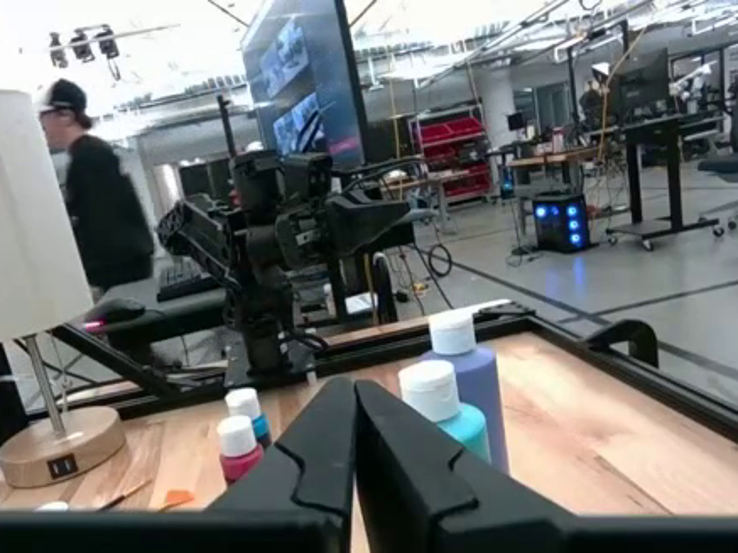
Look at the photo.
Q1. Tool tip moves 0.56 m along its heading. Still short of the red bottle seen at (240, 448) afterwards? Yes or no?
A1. no

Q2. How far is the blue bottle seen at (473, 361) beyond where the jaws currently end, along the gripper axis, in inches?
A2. roughly 8.3 in

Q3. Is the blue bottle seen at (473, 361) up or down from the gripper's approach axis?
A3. down

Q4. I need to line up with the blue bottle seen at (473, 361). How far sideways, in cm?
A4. right: 9.5 cm

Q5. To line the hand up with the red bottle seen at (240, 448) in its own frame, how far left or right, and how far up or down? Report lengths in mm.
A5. left: 57 mm, down: 186 mm

